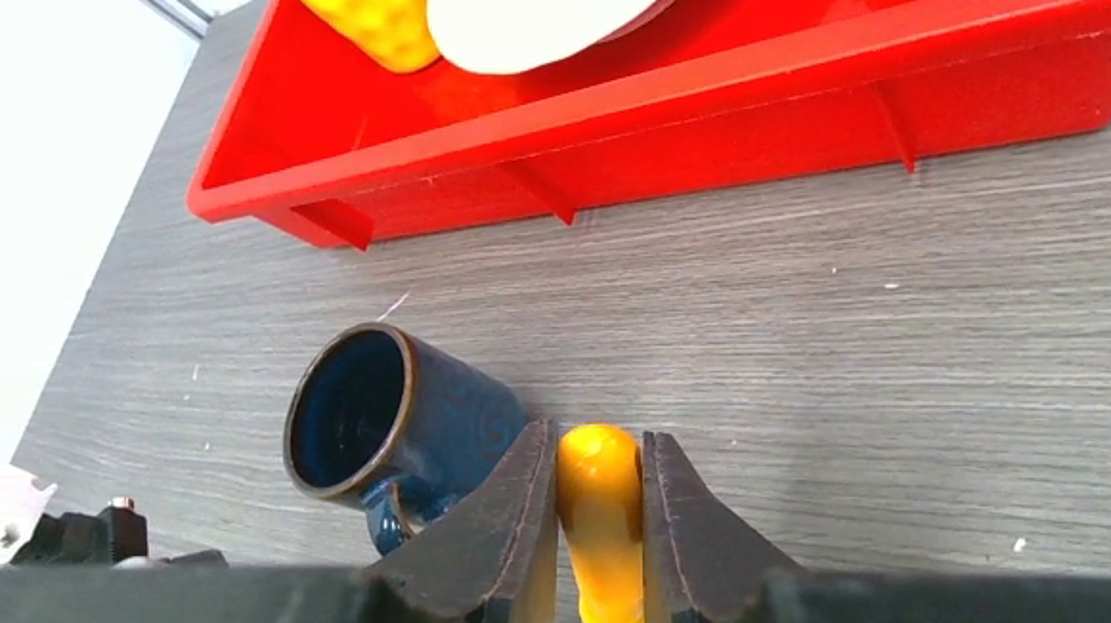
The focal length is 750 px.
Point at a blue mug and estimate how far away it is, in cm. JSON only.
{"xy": [396, 429], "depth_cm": 23.6}
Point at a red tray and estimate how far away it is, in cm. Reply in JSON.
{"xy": [851, 31], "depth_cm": 19.7}
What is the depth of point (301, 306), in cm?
44.5
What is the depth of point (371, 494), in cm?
24.0
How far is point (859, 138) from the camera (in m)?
0.248
